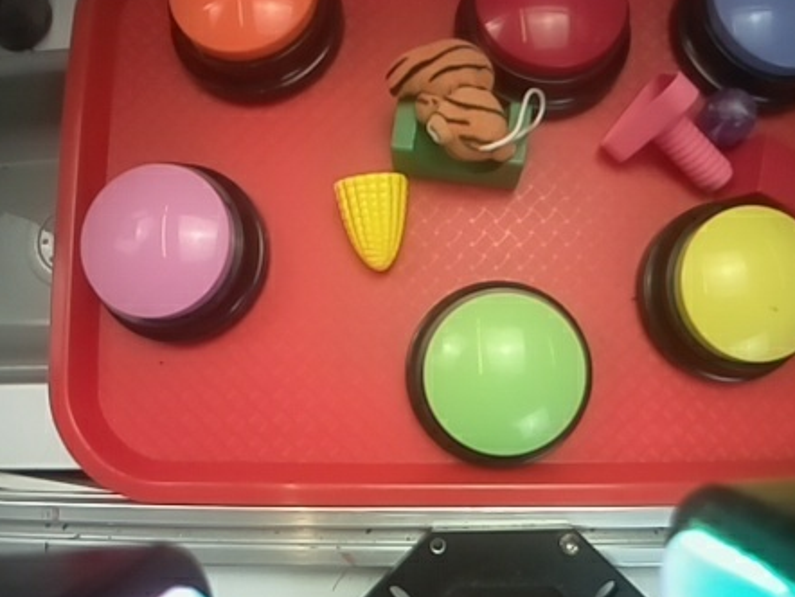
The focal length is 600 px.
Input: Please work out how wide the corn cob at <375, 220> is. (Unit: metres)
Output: That'd be about 0.028 metres.
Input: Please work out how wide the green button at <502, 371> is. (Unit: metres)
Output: That'd be about 0.081 metres.
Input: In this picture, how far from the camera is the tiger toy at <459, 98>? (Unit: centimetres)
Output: The tiger toy at <459, 98> sits about 24.4 centimetres away.
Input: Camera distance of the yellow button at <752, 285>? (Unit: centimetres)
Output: That's 25.4 centimetres.
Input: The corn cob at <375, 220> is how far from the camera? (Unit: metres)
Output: Estimated at 0.265 metres.
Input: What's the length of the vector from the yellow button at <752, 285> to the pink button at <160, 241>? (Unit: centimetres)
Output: They're about 25.7 centimetres apart.
